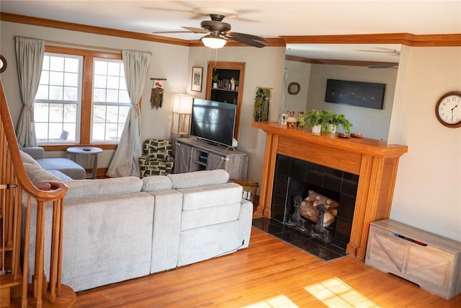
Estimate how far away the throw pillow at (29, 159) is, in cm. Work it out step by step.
Edges: (19, 150), (40, 167)
Actual size ≈ 28.4 cm
Apparent size = √((40 − 19)² + (167 − 150)²) = 27 px
Focal length ≈ 450 px
Depth = focal length × actual size ÷ apparent size = 450 × 28.4 ÷ 27 = 473.3 cm
